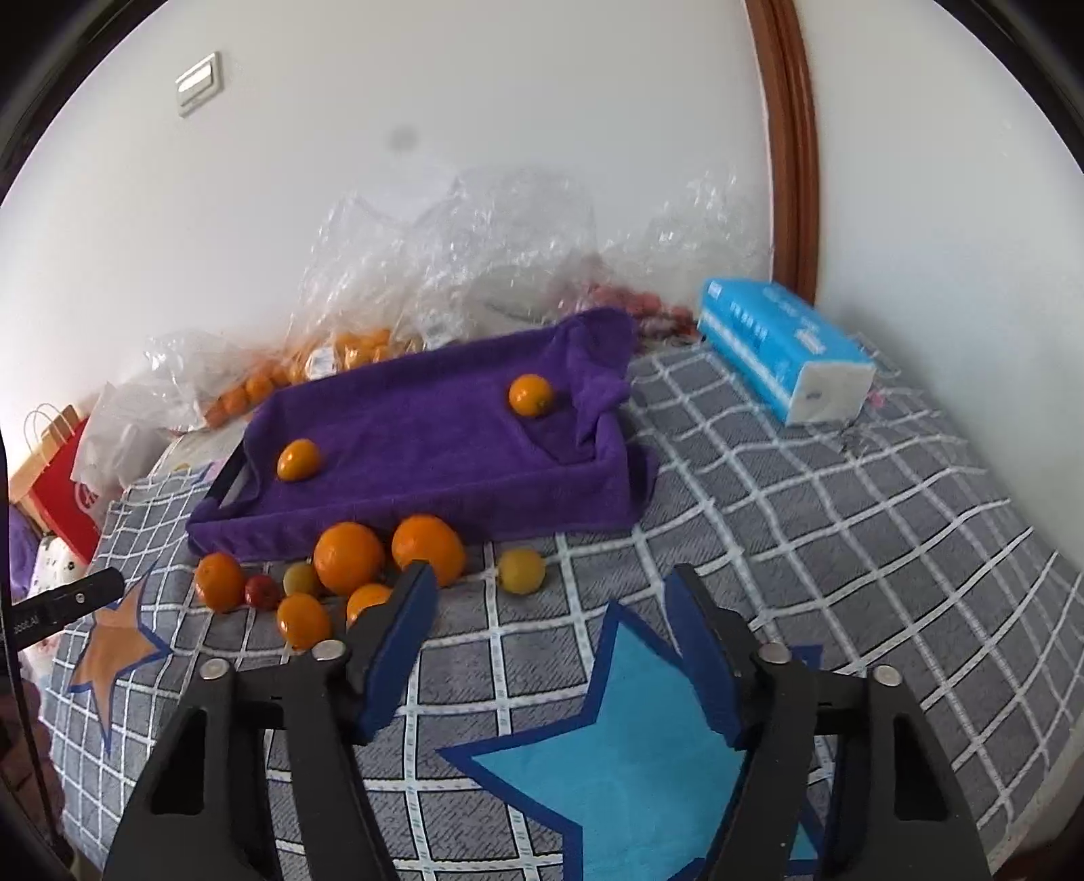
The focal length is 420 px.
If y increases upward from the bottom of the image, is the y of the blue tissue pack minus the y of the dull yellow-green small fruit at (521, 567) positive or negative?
Positive.

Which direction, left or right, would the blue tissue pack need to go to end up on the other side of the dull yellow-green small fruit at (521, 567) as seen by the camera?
Left.

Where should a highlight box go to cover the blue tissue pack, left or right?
Right.

